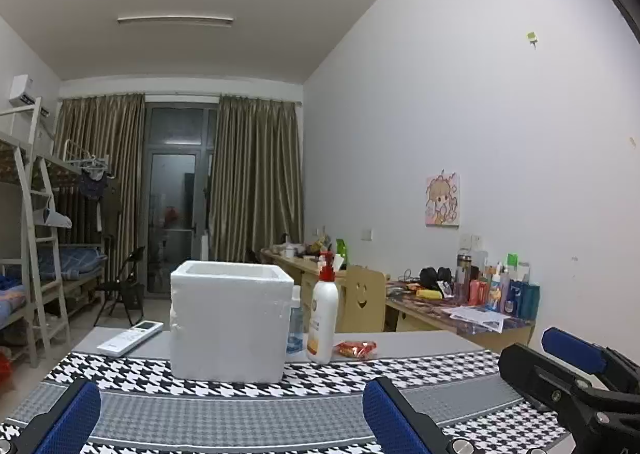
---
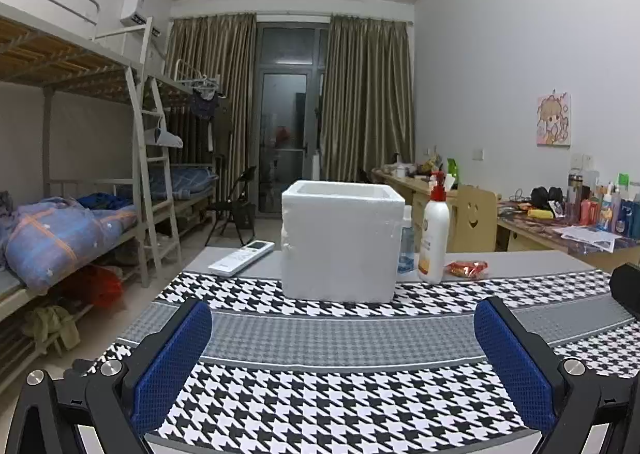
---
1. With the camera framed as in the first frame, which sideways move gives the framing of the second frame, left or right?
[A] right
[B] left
[B]
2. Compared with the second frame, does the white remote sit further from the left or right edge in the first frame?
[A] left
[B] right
[B]
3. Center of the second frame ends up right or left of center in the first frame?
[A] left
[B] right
[A]
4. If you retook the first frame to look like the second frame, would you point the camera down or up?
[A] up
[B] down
[B]
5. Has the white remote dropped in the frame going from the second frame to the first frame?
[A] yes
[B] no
[A]
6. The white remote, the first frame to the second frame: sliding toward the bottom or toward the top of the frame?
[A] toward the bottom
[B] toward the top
[B]
